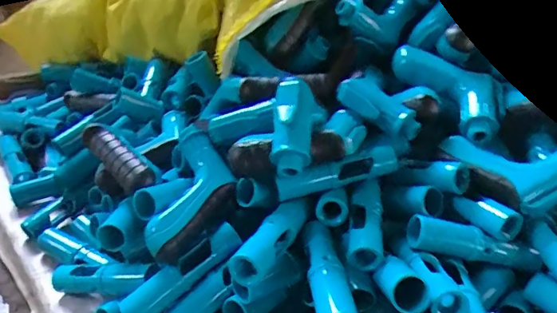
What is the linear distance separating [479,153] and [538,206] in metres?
0.068

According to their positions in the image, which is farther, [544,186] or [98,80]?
[98,80]

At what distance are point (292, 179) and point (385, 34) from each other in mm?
235

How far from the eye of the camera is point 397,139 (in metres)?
0.439

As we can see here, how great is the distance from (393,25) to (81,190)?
428mm

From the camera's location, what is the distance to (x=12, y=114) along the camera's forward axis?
2.509 feet

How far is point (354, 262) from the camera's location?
36.9 cm

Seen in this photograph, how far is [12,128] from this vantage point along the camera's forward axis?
2.431ft

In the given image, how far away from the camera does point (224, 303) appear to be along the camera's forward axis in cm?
39.6

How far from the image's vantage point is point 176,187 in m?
0.437

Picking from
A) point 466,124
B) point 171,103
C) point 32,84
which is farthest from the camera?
point 32,84

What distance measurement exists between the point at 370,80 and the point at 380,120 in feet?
0.193

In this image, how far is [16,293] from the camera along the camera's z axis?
0.500 m

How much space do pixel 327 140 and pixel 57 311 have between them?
0.327 m

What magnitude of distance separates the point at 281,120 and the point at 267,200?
0.115m

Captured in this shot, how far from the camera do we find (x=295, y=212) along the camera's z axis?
0.409 metres

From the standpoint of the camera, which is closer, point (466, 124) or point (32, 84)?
point (466, 124)

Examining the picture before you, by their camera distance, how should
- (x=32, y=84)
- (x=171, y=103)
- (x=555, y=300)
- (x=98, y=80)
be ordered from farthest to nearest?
(x=32, y=84) > (x=98, y=80) > (x=171, y=103) > (x=555, y=300)

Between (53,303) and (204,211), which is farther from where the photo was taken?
(53,303)

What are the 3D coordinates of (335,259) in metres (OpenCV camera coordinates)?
(0.048, 0.086, 0.370)

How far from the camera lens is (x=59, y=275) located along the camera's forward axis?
1.520ft

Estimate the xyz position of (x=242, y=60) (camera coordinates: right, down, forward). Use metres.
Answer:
(-0.044, -0.116, 0.534)

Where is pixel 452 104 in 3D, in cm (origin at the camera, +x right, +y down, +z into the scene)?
(18.4, -5.4, 46.8)
